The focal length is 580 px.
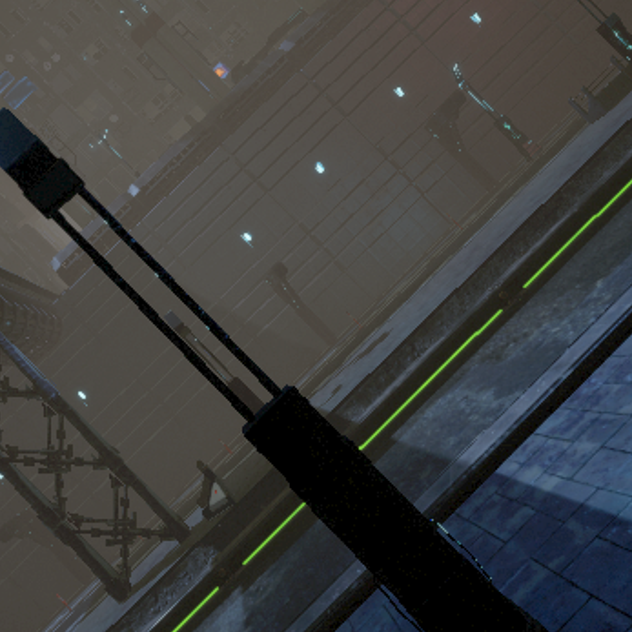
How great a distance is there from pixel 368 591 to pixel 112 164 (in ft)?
126

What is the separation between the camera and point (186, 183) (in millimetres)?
31263

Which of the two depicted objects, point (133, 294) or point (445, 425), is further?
point (445, 425)

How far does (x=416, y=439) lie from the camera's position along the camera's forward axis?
13.2 m

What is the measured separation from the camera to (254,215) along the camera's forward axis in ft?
105

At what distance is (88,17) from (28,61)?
17.9 feet

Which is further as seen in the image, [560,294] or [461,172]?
[461,172]

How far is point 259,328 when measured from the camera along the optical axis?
3115cm

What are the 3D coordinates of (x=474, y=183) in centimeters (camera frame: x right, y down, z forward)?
(831, -714, 3410)

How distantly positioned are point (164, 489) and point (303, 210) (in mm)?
16776

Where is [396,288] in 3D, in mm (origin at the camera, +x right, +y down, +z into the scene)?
(3653, -1232, 29475)

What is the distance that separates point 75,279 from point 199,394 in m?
9.24

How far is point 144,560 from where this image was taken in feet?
65.4

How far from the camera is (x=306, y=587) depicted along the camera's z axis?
1082cm

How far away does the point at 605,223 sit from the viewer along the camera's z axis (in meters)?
16.2

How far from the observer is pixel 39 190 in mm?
4000

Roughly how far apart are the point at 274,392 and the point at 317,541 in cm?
927

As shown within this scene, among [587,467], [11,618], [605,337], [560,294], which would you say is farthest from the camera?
[11,618]

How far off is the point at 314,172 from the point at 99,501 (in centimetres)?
2128

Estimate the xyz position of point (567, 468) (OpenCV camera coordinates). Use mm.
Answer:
(2304, 1464, 5874)

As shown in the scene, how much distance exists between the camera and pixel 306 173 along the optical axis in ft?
107

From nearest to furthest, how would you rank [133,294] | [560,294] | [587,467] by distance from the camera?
1. [133,294]
2. [587,467]
3. [560,294]

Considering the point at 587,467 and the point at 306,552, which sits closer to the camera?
the point at 587,467
